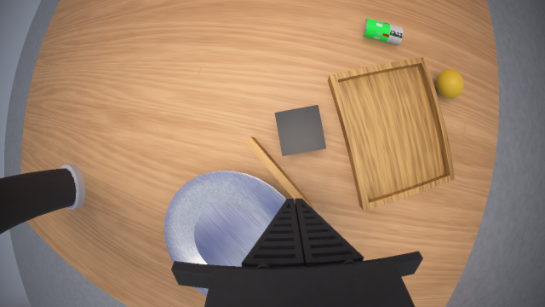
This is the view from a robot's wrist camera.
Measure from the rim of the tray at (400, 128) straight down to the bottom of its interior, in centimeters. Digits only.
1.3
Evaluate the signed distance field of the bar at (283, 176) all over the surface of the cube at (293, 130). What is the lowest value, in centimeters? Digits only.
1.4
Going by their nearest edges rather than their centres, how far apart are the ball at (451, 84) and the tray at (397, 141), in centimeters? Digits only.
1.0
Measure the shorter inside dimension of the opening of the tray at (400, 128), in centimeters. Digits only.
12.0
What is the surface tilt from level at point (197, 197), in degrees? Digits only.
18
